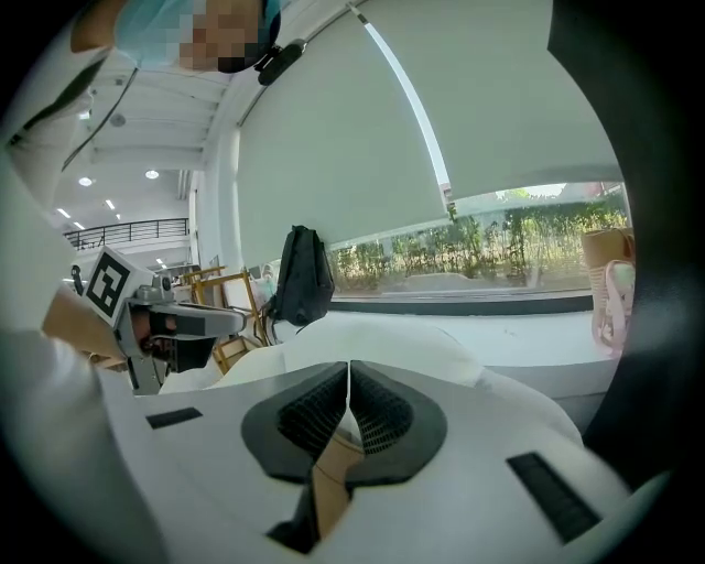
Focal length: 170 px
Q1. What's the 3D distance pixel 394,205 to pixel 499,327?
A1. 55 cm

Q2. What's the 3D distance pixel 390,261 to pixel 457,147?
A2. 55 cm

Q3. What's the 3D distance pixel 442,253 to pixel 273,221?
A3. 105 cm

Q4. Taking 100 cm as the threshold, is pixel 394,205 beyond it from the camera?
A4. no

